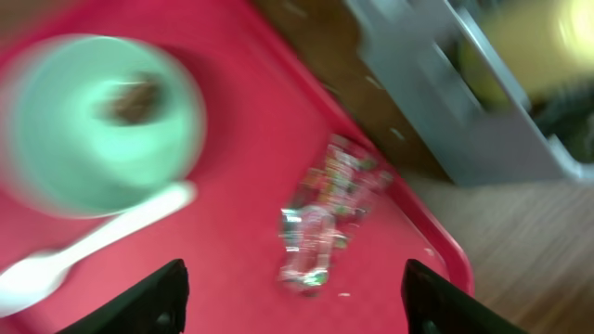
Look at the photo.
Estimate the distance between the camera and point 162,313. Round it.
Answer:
8 cm.
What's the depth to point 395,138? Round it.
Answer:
28 cm.
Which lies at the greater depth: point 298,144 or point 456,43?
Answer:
Point 298,144.
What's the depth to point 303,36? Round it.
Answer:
27 cm.
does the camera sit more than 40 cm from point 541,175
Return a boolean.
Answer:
False
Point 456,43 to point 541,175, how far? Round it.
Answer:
11 cm.
